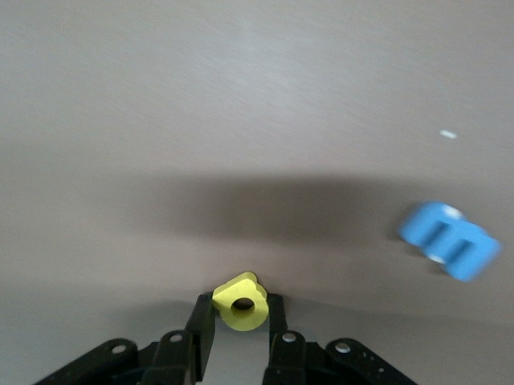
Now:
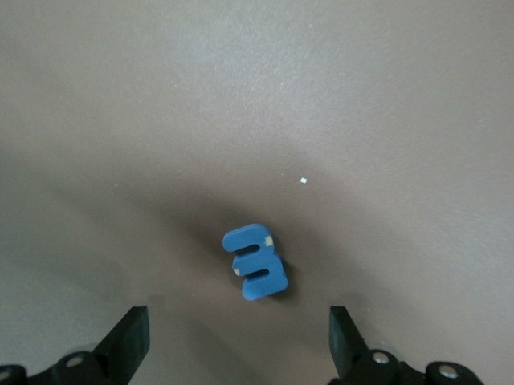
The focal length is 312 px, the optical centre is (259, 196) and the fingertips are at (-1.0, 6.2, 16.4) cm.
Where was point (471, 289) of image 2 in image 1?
out of view
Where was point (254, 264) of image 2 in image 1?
[456, 244]
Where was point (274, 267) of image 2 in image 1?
[479, 237]
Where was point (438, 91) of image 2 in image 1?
out of view
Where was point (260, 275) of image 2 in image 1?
[466, 250]
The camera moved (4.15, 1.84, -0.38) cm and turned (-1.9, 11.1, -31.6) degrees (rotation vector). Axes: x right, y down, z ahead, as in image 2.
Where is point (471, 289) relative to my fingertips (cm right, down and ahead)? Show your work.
Match in image 1: out of view, so can't triangulate
Estimated depth ≈ 16.7 cm
Right of the camera ≈ 11.5 cm
Down from the camera ≈ 5.1 cm
Offset = (right, down, depth) − fingertips = (11.5, 5.1, 16.7) − (-1.0, 6.2, 16.4) = (12.5, -1.1, 0.3) cm
Between the fingers? no
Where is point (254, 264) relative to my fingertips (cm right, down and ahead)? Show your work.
Match in image 1: (456, 244)
Lens distortion: small
With the camera's turn undone = (456, 244) rotated by (1.9, -11.1, 31.6) degrees = (336, 302)
Shift in x = 336 − 254 = 82 px
Pixels from centre = 336 − 259 = 77 px
Depth = (focal length × move right − pixels from centre × move ahead) / shift = (312 × 4.15 − 77 × (-0.38)) / 82 = (1294.8 − (-29.26)) / 82 = 1324.06 / 82 = 16.1 cm
Right of the camera = (x − centre x) × depth / focal length = (254 − 259) × 16.1 / 312 = -0.3 cm
Down from the camera = (y − centre y) × depth / focal length = (264 − 196) × 16.1 / 312 = 3.5 cm
Offset = (right, down, depth) − fingertips = (-0.3, 3.5, 16.1) − (-1.0, 6.2, 16.4) = (0.7, -2.7, -0.3) cm
Between the fingers? no
